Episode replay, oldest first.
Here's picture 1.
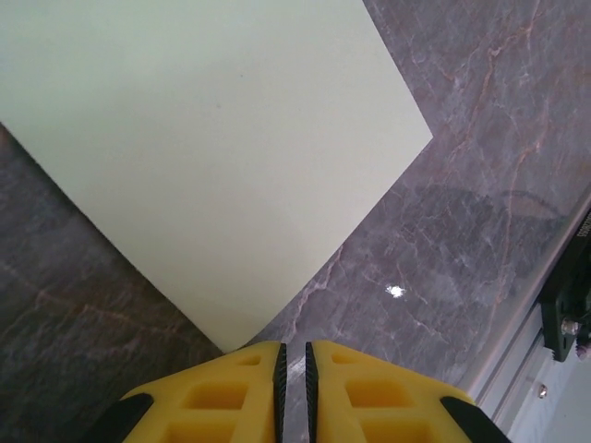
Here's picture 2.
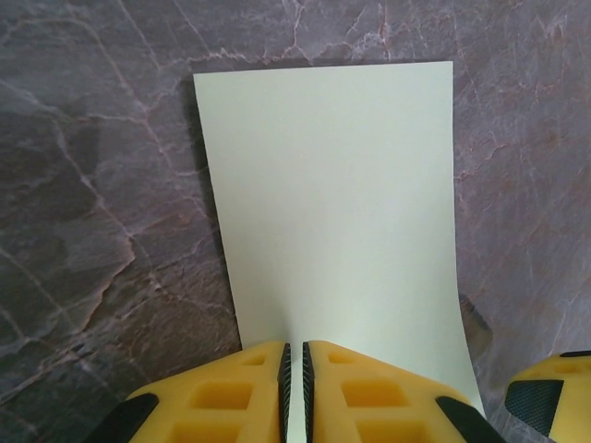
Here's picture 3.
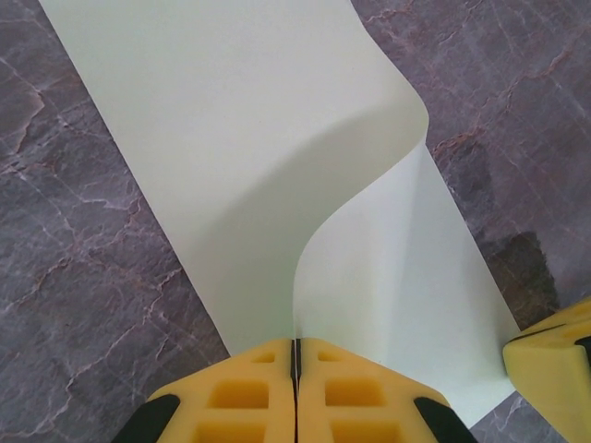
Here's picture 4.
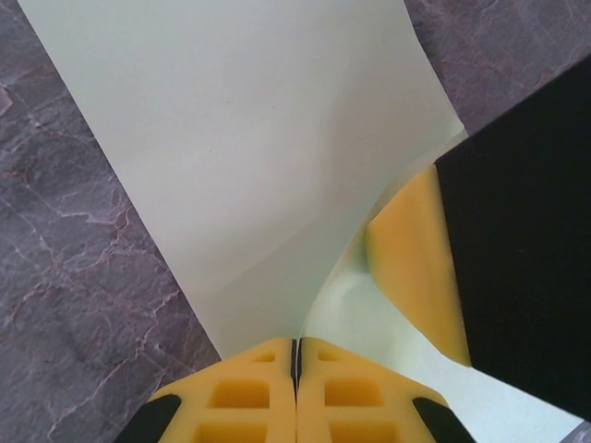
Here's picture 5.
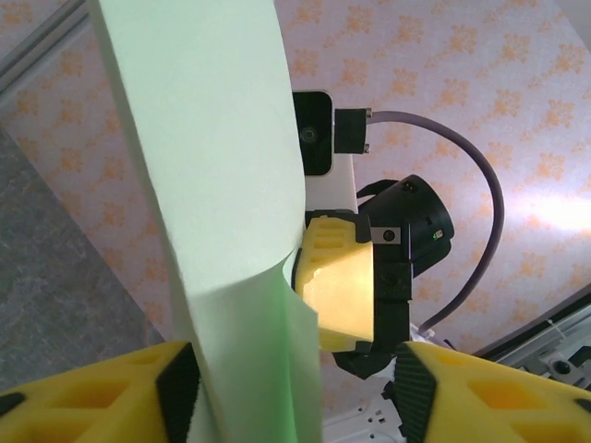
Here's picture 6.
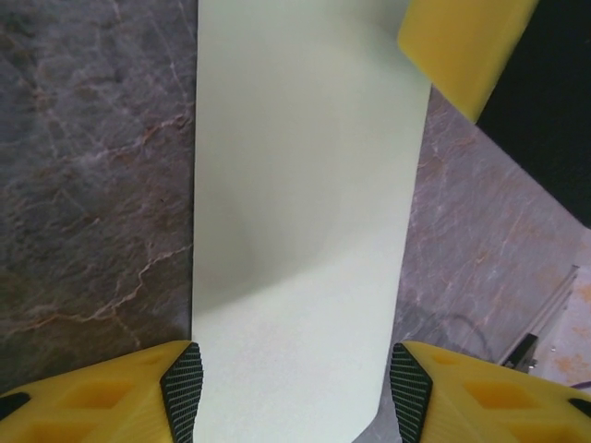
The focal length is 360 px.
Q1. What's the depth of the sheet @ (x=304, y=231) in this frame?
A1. 111mm.

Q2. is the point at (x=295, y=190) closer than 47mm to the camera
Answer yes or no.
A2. No.

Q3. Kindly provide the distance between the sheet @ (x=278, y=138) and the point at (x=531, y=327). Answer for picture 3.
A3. 115mm.

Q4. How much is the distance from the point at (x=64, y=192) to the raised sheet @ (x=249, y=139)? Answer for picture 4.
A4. 48mm.

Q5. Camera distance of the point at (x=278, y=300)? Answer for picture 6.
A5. 112mm.

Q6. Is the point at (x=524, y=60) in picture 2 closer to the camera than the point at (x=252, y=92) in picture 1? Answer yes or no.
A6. No.

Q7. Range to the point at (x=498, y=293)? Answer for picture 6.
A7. 285mm.

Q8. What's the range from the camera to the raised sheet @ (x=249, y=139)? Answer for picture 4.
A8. 98mm.

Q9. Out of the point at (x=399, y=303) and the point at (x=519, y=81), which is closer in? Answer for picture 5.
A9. The point at (x=399, y=303).

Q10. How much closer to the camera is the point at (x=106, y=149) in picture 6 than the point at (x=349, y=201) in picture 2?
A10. 34mm.

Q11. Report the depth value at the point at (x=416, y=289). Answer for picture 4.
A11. 72mm.

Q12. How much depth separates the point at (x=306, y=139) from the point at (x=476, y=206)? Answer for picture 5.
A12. 516mm.

